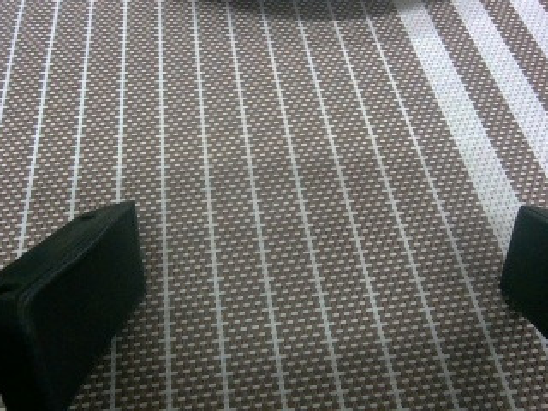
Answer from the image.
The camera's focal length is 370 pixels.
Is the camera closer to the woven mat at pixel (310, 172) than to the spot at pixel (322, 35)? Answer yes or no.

yes

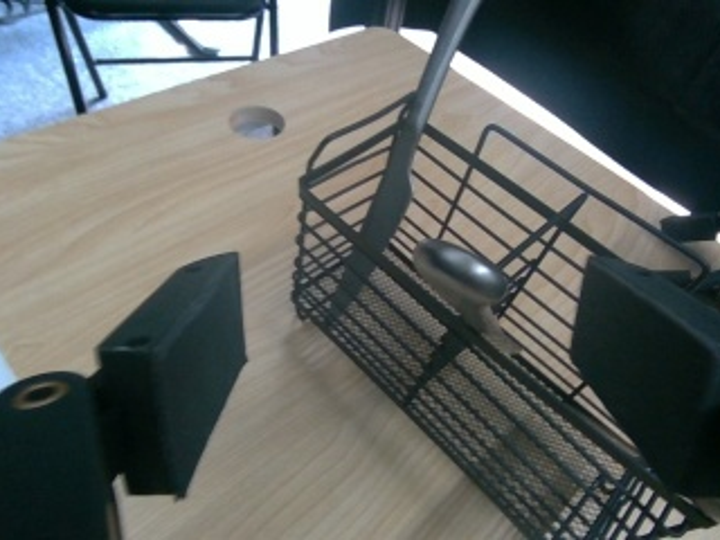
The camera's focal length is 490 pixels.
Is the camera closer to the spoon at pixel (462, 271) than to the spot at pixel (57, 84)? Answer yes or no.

yes

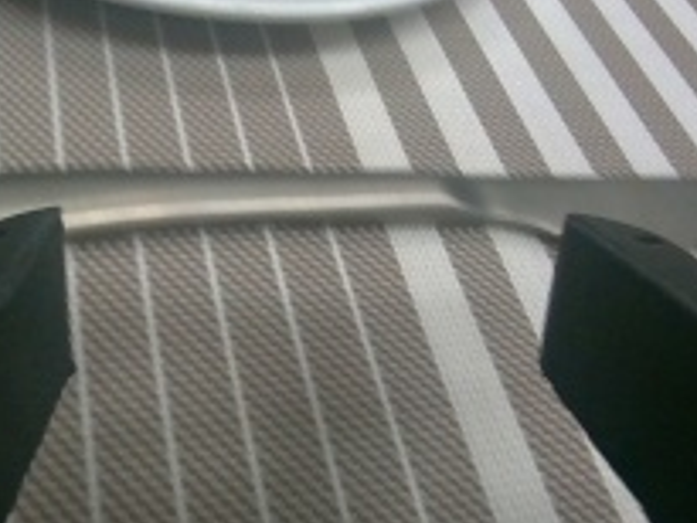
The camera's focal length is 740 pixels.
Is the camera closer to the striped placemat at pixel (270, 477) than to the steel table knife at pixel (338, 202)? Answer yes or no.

yes

